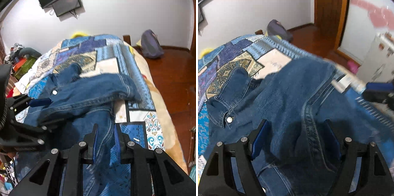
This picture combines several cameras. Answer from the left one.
which is nearer, the jacket at pixel 87,93 or the point at 124,68
Reply in plain English.

The jacket at pixel 87,93 is closest.

Depth check: is the wooden floor at pixel 177,72 in front of the point at 75,178 from the camera's point of view? Yes or no?

no

Depth to the point at 131,71, please. (Unit: meters) A rough figure will do. Reply in plain English.

The depth is 0.32 meters.

Need depth of the point at 163,58 from the camera. (Unit: meters) A rough figure will do. Reply in plain English.

I'd say 1.09 meters.

Checking: how far is the point at 147,144 from my camera right now? (Unit: meters) A rough figure will do. Reply in plain English.

Around 0.16 meters.

